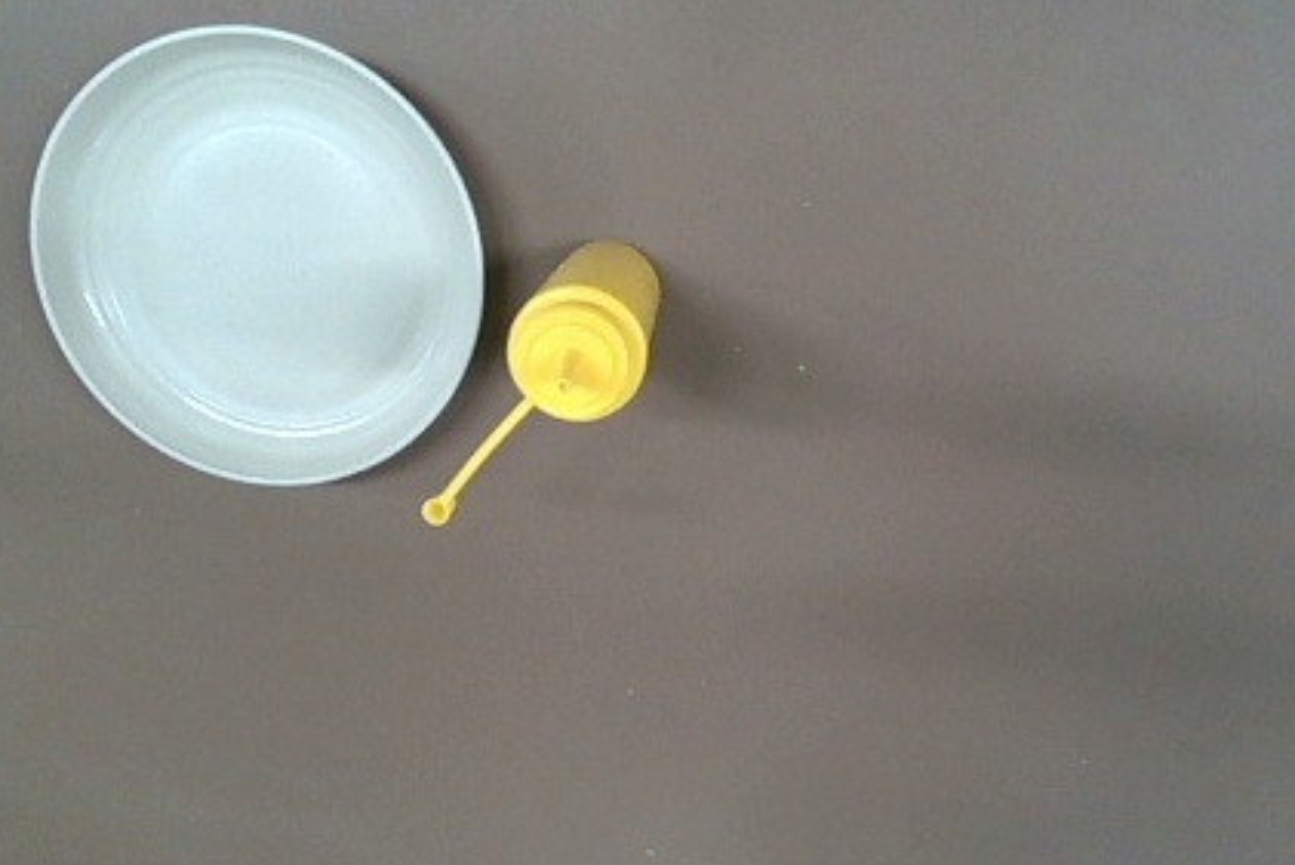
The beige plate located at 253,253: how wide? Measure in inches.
Around 7.8 inches across.

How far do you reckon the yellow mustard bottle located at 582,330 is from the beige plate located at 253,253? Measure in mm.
Roughly 222 millimetres in a straight line.

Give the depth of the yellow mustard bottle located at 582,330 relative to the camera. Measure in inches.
It's about 15.5 inches away.

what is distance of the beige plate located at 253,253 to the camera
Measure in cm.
Its depth is about 53.5 centimetres.

